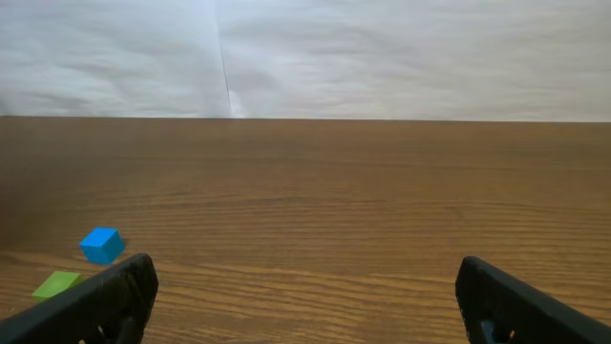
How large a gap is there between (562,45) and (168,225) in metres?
0.661

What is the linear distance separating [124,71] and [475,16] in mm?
652

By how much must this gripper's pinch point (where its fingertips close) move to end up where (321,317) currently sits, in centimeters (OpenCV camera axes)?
(1.5, 9.2, 17.0)

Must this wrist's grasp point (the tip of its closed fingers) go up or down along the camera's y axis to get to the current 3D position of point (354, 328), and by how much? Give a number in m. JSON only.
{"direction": "down", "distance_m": 0.097}

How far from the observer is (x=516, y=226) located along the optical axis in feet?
1.159

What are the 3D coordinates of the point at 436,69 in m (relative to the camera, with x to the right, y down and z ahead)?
(0.236, -0.188, 0.553)

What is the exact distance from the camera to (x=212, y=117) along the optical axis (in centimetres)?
65.8

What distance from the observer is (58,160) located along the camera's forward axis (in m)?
0.527

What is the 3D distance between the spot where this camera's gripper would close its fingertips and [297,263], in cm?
23.1

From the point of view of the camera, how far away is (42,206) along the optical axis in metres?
0.418

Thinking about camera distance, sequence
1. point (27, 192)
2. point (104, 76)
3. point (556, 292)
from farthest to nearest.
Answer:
point (104, 76) > point (27, 192) > point (556, 292)

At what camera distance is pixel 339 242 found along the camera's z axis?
345 millimetres

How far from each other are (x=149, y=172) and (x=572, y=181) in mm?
608

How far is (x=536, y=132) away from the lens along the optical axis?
0.548 meters

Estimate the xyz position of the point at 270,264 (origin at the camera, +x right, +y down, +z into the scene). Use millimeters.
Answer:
(-34, 92, 322)

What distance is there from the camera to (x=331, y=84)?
1.941ft

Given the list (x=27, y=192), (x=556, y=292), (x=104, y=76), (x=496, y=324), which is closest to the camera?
(x=496, y=324)

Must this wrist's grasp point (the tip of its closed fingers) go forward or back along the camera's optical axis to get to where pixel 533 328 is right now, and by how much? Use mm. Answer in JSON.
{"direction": "back", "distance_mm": 32}

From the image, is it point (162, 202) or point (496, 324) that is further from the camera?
point (162, 202)

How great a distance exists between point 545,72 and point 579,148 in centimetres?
14.2

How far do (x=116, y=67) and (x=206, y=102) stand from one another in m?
0.188

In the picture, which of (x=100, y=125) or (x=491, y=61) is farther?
(x=100, y=125)

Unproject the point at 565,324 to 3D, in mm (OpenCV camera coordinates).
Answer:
(52, 30, 62)

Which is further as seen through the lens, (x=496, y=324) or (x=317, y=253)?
(x=317, y=253)

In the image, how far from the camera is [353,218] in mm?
378

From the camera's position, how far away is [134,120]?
0.657m

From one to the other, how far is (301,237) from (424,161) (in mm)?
247
